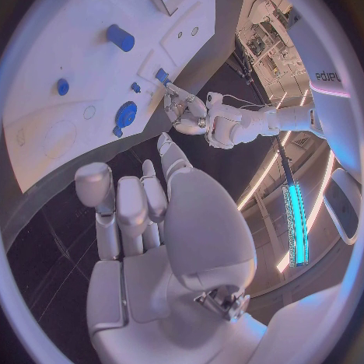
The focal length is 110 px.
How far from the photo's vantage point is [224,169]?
1124mm

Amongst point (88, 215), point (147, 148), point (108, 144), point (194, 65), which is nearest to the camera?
point (108, 144)

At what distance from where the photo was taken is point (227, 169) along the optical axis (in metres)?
1.13

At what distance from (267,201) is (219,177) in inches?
90.95

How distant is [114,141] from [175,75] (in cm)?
24.6

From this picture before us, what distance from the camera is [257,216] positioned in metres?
2.33

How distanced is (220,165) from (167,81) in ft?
3.20

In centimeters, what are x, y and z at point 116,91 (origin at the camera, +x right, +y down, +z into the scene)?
(-12.1, -13.6, 14.3)

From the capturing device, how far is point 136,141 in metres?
0.42

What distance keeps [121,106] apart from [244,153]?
1264 millimetres

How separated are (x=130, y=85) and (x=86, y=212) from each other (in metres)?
0.70

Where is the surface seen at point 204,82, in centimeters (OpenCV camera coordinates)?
(14.8, -51.1, 55.5)

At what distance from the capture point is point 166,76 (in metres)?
0.20

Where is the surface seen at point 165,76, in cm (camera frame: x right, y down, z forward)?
(-3.7, -19.7, 19.5)

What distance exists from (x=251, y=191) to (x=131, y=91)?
2.55 meters

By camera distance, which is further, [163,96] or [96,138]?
[163,96]

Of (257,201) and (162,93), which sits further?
(257,201)

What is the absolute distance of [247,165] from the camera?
114.8 cm

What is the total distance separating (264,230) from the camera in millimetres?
2085

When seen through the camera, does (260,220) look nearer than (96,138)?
No

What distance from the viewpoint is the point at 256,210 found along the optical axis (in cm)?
239.0

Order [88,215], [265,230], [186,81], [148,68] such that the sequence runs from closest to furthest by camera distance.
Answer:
[148,68]
[186,81]
[88,215]
[265,230]

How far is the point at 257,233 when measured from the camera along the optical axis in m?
2.22
